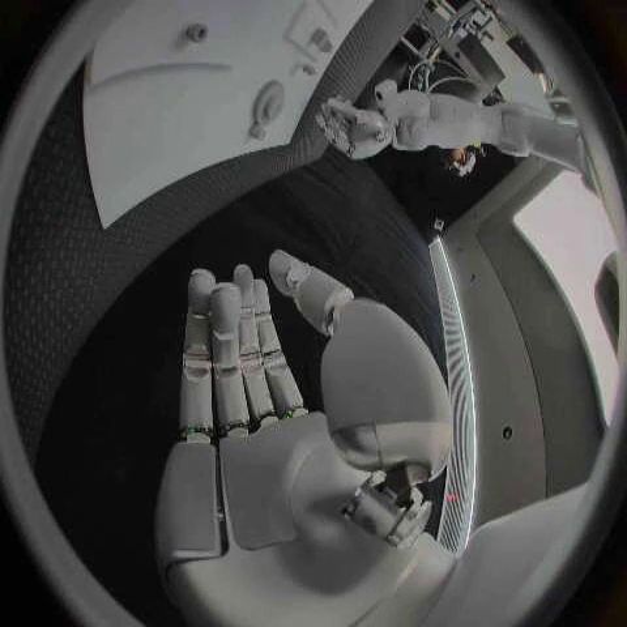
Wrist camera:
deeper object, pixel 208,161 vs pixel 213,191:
Pixel 213,191
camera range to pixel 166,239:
21 centimeters
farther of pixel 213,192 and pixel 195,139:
Pixel 213,192
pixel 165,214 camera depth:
18 centimeters
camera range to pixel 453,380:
144 centimeters
